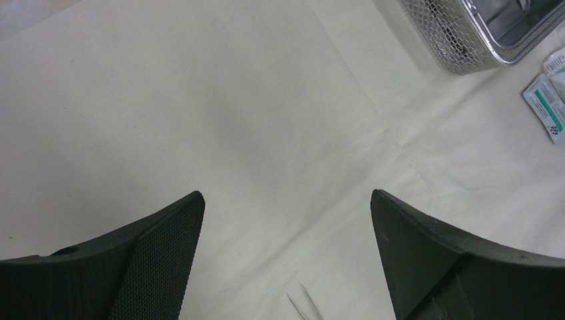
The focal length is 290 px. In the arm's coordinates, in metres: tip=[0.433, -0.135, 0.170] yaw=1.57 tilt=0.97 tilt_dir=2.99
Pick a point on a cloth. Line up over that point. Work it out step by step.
Cloth: at (281, 106)
Spot straight below the gripper: (254, 191)
Error right in the image ≈ 0.026 m
Error up in the image ≈ 0.088 m
Image right, in the arm's axes = (cos(yaw), sin(yaw)) = (cos(1.57), sin(1.57)) = (0.001, 1.000)
Image up, in the arm's axes = (-sin(yaw), cos(yaw)) = (-1.000, 0.001)
Move = error right × image right + error up × image up = 0.026 × (0.001, 1.000) + 0.088 × (-1.000, 0.001) = (-0.088, 0.026) m
Target = tip + move = (0.433, -0.135) + (-0.088, 0.026) = (0.345, -0.109) m
Length of the move = √((-0.088)² + 0.026²) = 0.092 m
Lined up before the move (within 0.02 m)? 0.092 ≥ 0.02, so no
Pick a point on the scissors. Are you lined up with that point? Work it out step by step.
Scissors: at (312, 306)
Spot straight below the gripper: (254, 191)
Error right in the image ≈ 0.065 m
Error up in the image ≈ -0.122 m
Image right, in the arm's axes = (cos(yaw), sin(yaw)) = (cos(1.57), sin(1.57)) = (0.001, 1.000)
Image up, in the arm's axes = (-sin(yaw), cos(yaw)) = (-1.000, 0.001)
Move = error right × image right + error up × image up = 0.065 × (0.001, 1.000) + (-0.122) × (-1.000, 0.001) = (0.122, 0.065) m
Target = tip + move = (0.433, -0.135) + (0.122, 0.065) = (0.555, -0.070) m
Length of the move = √(0.122² + 0.065²) = 0.138 m
Lined up (within 0.02 m)? 0.138 ≥ 0.02, so no
